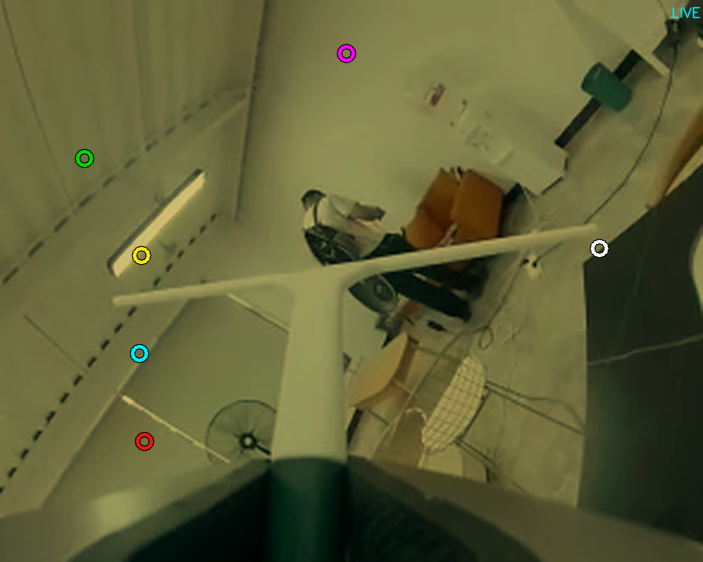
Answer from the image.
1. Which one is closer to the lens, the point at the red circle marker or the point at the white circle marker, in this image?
point at the white circle marker
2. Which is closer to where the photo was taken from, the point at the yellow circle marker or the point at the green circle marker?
point at the green circle marker
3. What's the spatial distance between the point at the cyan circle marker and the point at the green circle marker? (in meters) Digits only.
2.40
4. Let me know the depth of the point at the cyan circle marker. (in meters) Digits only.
3.48
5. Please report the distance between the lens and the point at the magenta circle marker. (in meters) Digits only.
2.64
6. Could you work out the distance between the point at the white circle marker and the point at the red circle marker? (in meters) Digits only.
4.14
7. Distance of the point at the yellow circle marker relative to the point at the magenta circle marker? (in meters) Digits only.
2.65
